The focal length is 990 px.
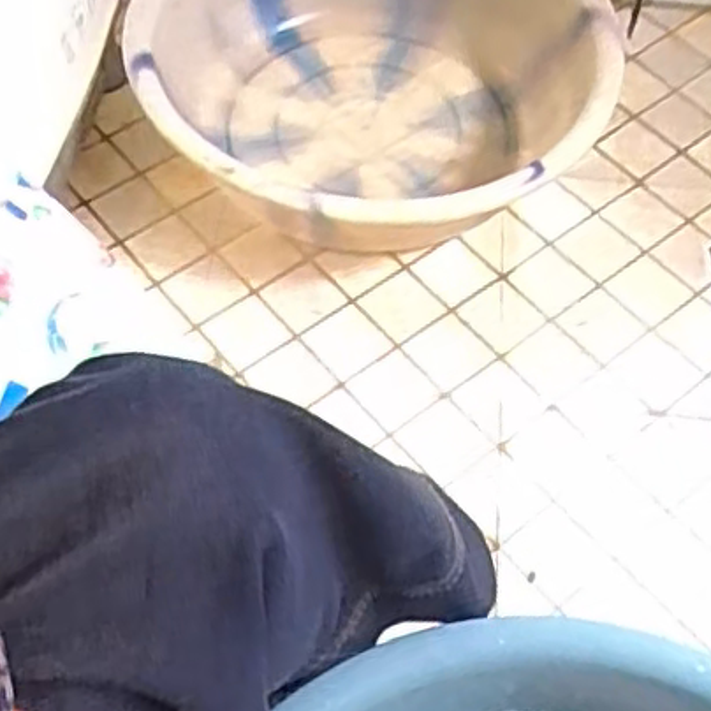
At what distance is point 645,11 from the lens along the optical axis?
125.3 centimetres

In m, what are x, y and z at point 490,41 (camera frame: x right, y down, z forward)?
(0.173, -0.405, 1.284)

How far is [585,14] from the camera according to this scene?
1.086m

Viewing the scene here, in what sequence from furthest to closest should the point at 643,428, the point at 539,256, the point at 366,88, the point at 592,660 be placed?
the point at 366,88, the point at 539,256, the point at 643,428, the point at 592,660

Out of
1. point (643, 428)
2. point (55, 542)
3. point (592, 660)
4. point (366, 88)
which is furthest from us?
point (366, 88)

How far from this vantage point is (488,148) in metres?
1.155

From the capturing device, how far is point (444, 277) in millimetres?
1034

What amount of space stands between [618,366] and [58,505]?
2.427 feet

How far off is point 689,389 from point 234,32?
68.7 centimetres

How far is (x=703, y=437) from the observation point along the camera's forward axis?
37.10 inches

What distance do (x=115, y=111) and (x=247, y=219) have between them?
0.251 metres

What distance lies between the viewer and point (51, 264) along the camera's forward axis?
69.9cm

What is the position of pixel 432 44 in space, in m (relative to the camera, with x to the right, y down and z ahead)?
(0.100, -0.406, 1.300)

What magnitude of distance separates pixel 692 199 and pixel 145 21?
2.131 ft

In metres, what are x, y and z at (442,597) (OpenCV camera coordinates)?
(0.053, 0.146, 0.597)

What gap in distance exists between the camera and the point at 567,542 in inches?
34.21

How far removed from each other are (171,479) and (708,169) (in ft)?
3.106

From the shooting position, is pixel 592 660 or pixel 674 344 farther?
pixel 674 344

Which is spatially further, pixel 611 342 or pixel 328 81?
pixel 328 81

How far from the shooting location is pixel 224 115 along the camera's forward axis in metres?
1.155

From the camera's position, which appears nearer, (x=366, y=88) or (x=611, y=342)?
(x=611, y=342)

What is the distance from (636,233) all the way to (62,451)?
86.0cm

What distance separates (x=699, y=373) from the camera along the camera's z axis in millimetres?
986
